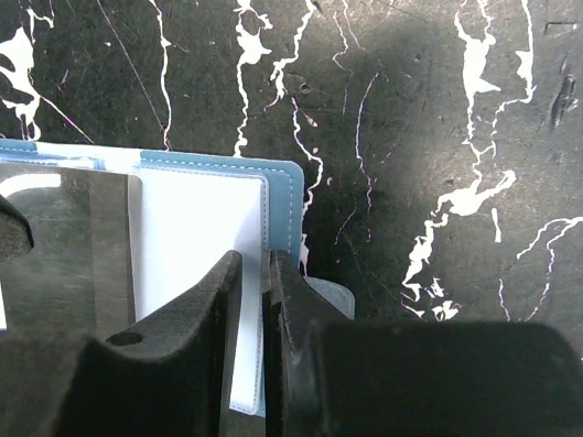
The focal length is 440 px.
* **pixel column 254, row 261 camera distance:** 6 in
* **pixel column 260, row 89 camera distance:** 5 in
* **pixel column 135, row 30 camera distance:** 5 in
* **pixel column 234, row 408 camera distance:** 7 in
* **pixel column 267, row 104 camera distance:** 5 in
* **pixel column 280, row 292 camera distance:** 4 in
